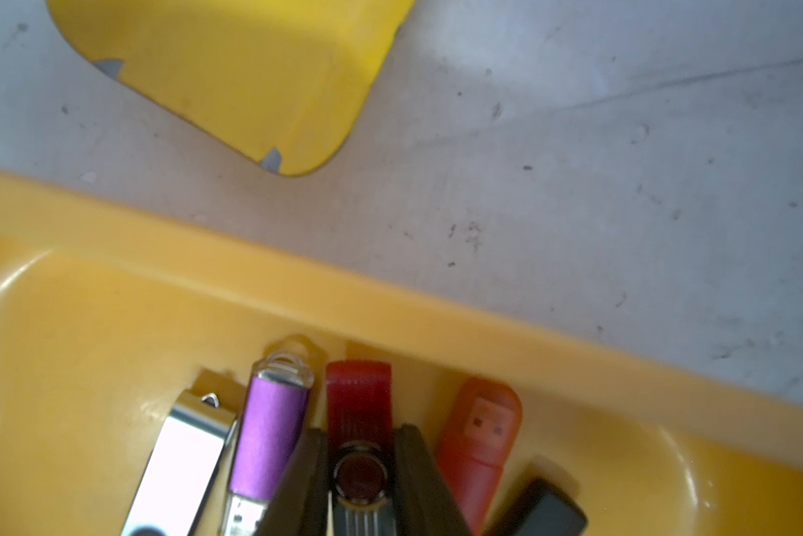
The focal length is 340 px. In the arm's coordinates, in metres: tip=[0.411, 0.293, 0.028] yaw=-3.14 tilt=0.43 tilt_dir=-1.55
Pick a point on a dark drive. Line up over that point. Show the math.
Dark drive: pixel (541, 523)
Spot straight below the gripper: (360, 447)
Error right in the image ≈ 0.052 m
Error up in the image ≈ -0.021 m
Image right, in the arm's axes = (cos(yaw), sin(yaw)) = (cos(-3.14), sin(-3.14)) = (-1.000, -0.002)
Image up, in the arm's axes = (-sin(yaw), cos(yaw)) = (0.002, -1.000)
Move = error right · image right + error up · image up = 0.052 · (-1.000, -0.002) + (-0.021) · (0.002, -1.000) = (-0.052, 0.021) m
New position = tip + move = (0.411, 0.293) + (-0.052, 0.021) = (0.359, 0.314) m
Length of the move = √((-0.052)² + 0.021²) = 0.056 m
Lined up before the move (within 0.02 m)? 0.056 ≥ 0.02, so no
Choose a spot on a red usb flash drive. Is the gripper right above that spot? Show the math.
Red usb flash drive: pixel (358, 396)
Spot straight below the gripper: (360, 447)
Error right in the image ≈ -0.001 m
Error up in the image ≈ 0.018 m
Image right, in the arm's axes = (cos(yaw), sin(yaw)) = (cos(-3.14), sin(-3.14)) = (-1.000, -0.002)
Image up, in the arm's axes = (-sin(yaw), cos(yaw)) = (0.002, -1.000)
Move = error right · image right + error up · image up = -0.001 · (-1.000, -0.002) + 0.018 · (0.002, -1.000) = (0.001, -0.018) m
New position = tip + move = (0.411, 0.293) + (0.001, -0.018) = (0.412, 0.275) m
Length of the move = √(0.001² + (-0.018)²) = 0.018 m
Lined up (within 0.02 m)? 0.018 < 0.02, so yes
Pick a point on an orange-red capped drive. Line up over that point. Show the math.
Orange-red capped drive: pixel (483, 434)
Spot straight below the gripper: (360, 447)
Error right in the image ≈ 0.035 m
Error up in the image ≈ 0.004 m
Image right, in the arm's axes = (cos(yaw), sin(yaw)) = (cos(-3.14), sin(-3.14)) = (-1.000, -0.002)
Image up, in the arm's axes = (-sin(yaw), cos(yaw)) = (0.002, -1.000)
Move = error right · image right + error up · image up = 0.035 · (-1.000, -0.002) + 0.004 · (0.002, -1.000) = (-0.035, -0.004) m
New position = tip + move = (0.411, 0.293) + (-0.035, -0.004) = (0.376, 0.289) m
Length of the move = √((-0.035)² + (-0.004)²) = 0.035 m
Lined up before the move (within 0.02 m)? 0.035 ≥ 0.02, so no
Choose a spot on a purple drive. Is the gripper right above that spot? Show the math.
Purple drive: pixel (272, 434)
Spot straight below the gripper: (360, 447)
Error right in the image ≈ -0.025 m
Error up in the image ≈ 0.003 m
Image right, in the arm's axes = (cos(yaw), sin(yaw)) = (cos(-3.14), sin(-3.14)) = (-1.000, -0.002)
Image up, in the arm's axes = (-sin(yaw), cos(yaw)) = (0.002, -1.000)
Move = error right · image right + error up · image up = -0.025 · (-1.000, -0.002) + 0.003 · (0.002, -1.000) = (0.025, -0.003) m
New position = tip + move = (0.411, 0.293) + (0.025, -0.003) = (0.436, 0.290) m
Length of the move = √(0.025² + (-0.003)²) = 0.025 m
Lined up (within 0.02 m)? 0.025 ≥ 0.02, so no
